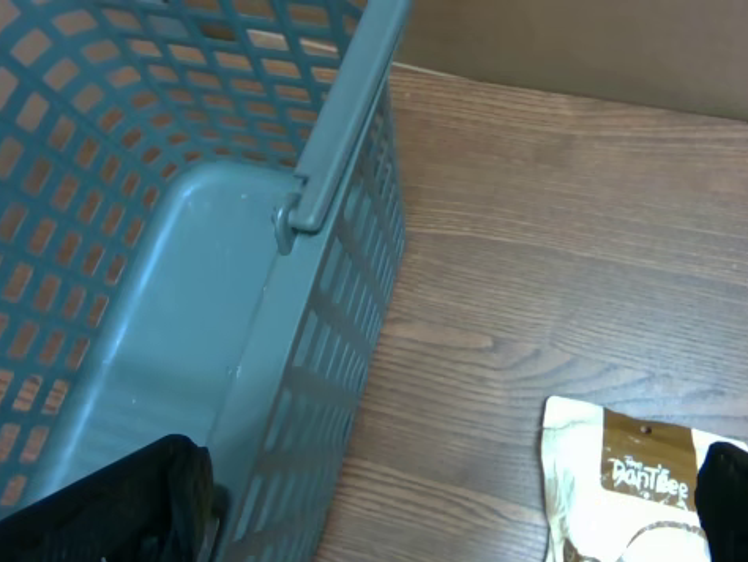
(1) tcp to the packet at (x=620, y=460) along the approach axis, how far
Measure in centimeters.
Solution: 20.5 cm
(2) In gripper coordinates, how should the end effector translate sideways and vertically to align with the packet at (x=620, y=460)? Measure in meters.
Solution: 0.126 m right and 0.203 m down
